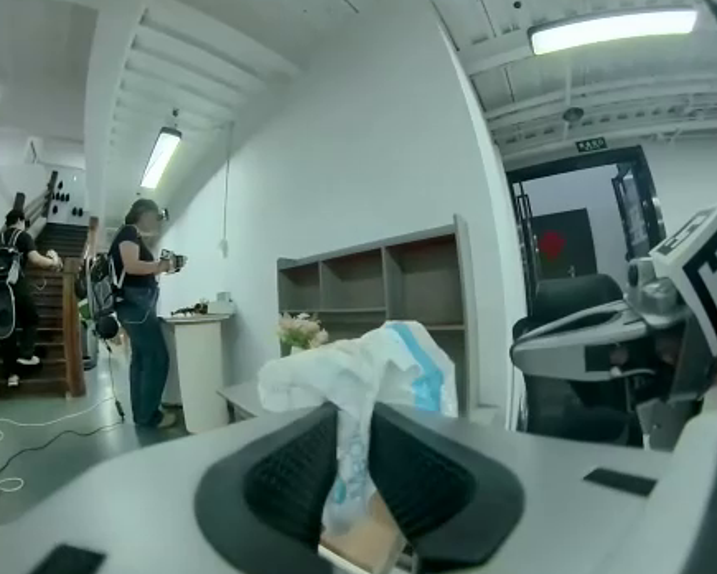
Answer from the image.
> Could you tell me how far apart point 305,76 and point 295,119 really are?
The distance from point 305,76 to point 295,119 is 34.4 cm.
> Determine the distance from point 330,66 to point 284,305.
Between point 330,66 and point 284,305, the distance is 143.6 cm.
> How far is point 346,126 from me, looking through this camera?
The scene depth at point 346,126 is 110.0 cm.
